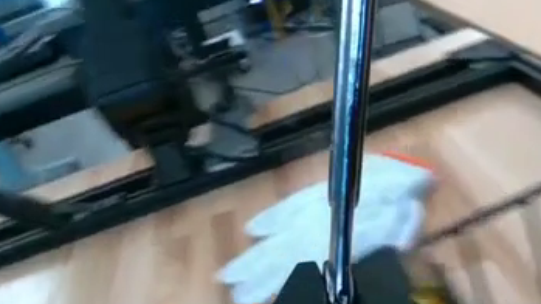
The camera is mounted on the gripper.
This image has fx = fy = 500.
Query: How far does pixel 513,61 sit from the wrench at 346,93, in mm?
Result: about 500mm
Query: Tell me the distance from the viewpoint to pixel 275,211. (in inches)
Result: about 17.3in
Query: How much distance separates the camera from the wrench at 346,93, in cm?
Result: about 8.3cm
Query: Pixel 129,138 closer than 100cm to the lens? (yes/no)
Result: yes
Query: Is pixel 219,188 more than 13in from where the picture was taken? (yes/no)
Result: yes
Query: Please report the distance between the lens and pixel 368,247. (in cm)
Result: about 35.3cm
